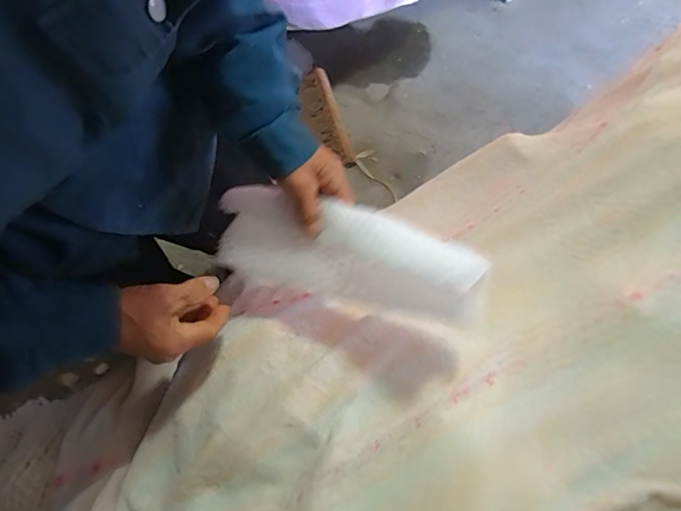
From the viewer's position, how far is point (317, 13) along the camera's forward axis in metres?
1.114

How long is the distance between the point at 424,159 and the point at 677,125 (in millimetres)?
868

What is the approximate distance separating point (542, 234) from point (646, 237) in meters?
0.113

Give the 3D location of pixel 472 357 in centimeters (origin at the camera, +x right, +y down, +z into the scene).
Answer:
(14.5, 11.2, 52.8)

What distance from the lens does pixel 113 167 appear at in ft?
1.336

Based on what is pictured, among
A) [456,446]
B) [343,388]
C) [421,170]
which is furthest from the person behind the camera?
[421,170]

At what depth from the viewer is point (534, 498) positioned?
0.419 meters

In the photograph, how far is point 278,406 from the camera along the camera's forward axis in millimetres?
504

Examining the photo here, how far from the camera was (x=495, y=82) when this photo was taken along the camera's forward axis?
4.927ft

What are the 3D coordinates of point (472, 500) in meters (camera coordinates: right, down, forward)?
(0.117, 0.216, 0.424)

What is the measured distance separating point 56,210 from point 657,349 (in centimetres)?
57.6

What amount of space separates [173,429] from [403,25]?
1.483 meters

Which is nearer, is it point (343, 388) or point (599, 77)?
point (343, 388)

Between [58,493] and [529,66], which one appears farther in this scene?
[529,66]

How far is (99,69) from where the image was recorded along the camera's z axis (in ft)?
0.843

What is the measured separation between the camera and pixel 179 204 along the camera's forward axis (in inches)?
21.10

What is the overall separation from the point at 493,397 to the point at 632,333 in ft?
0.518

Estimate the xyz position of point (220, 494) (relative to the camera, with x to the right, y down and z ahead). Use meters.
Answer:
(-0.124, 0.247, 0.499)

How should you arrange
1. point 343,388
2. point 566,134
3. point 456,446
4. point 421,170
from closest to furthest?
point 456,446, point 343,388, point 566,134, point 421,170

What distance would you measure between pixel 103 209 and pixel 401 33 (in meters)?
1.421

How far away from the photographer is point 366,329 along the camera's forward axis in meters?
0.557

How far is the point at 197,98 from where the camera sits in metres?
0.439
